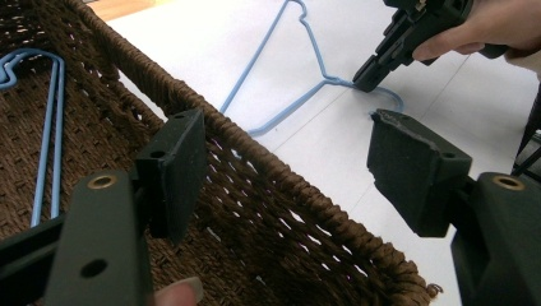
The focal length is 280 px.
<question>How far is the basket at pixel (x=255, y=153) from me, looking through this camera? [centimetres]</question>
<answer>12.6 centimetres</answer>
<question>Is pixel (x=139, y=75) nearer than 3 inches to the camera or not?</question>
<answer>no</answer>
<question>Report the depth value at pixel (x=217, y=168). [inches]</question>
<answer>6.3 inches</answer>
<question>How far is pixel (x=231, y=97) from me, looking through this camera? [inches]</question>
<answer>12.3 inches</answer>
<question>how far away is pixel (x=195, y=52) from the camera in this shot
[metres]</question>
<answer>0.353 metres</answer>
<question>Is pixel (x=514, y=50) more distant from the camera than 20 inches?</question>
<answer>no</answer>
